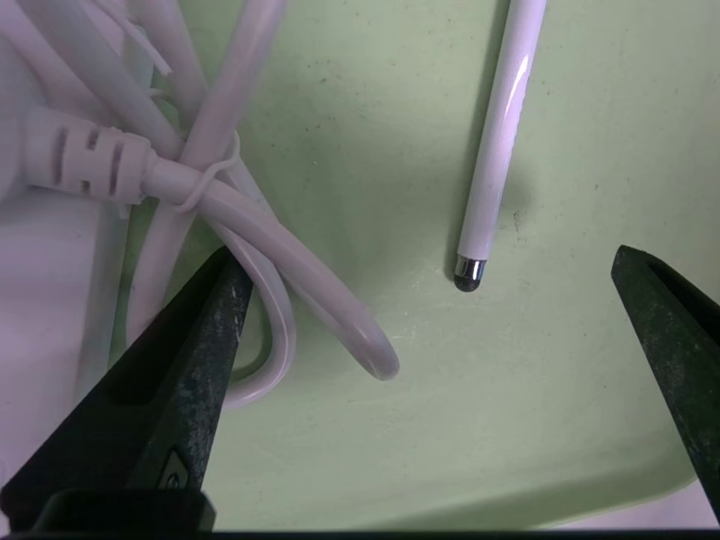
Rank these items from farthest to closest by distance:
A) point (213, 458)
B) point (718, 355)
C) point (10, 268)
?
point (213, 458) > point (10, 268) > point (718, 355)

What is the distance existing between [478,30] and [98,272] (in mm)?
102

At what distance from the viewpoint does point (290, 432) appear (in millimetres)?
136

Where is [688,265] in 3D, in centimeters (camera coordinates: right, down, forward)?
(10.7, -0.1, 15.0)

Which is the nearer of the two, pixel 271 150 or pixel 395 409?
pixel 271 150

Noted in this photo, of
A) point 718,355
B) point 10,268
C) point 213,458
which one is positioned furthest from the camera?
point 213,458

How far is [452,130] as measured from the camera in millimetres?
117

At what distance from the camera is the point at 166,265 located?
100 millimetres

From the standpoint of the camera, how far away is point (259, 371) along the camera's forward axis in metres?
0.127

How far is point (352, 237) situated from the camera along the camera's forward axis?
0.396 ft

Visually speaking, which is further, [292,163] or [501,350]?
[501,350]

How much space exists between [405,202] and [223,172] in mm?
46

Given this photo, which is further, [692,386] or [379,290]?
[379,290]

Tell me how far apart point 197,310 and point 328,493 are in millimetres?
81

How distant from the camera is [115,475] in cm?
6.3

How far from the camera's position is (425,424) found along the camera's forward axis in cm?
14.6

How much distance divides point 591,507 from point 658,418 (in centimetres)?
4.3

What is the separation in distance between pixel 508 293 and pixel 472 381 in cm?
2.9

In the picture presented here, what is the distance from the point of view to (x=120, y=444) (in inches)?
2.65

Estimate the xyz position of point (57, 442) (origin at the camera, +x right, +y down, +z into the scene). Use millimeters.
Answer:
(-41, 24, 68)

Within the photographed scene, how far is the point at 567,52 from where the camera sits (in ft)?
0.382

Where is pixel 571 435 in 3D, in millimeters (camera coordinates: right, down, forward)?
(74, 58, 163)

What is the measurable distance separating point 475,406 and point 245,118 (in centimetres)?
10.5
